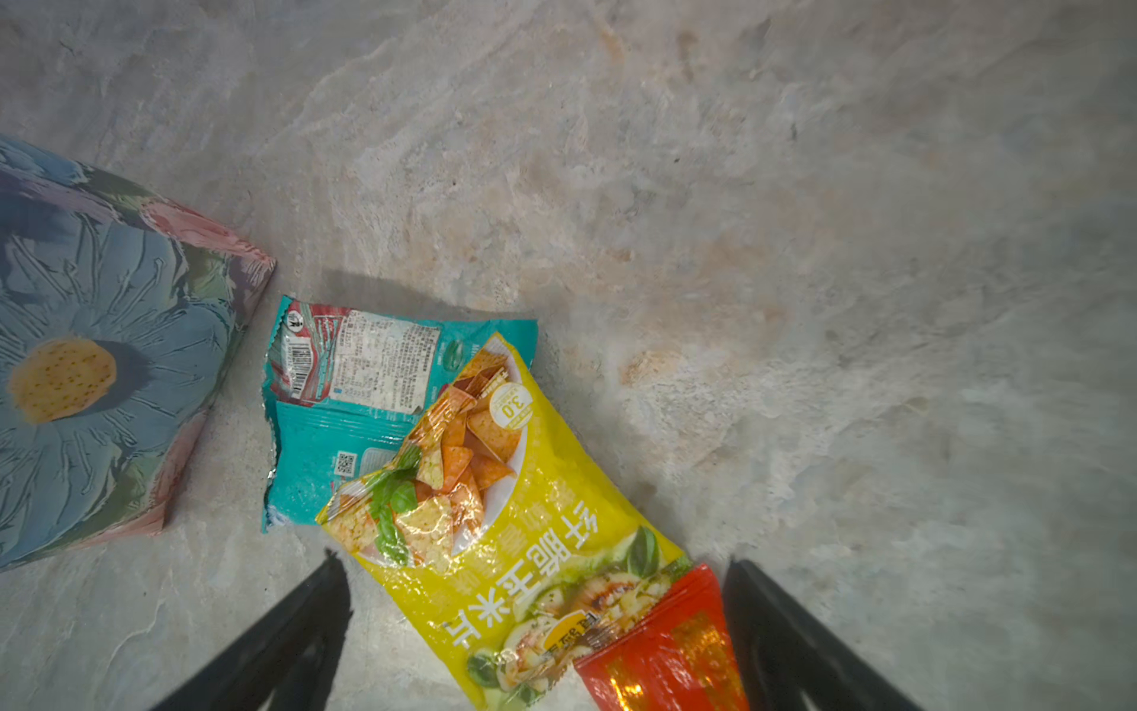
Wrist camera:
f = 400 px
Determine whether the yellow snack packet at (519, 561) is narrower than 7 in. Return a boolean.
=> True
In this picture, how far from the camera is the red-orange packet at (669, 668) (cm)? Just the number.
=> 19.5
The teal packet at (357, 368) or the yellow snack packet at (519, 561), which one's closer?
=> yellow snack packet
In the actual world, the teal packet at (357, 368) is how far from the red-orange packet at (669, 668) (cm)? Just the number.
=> 21.9
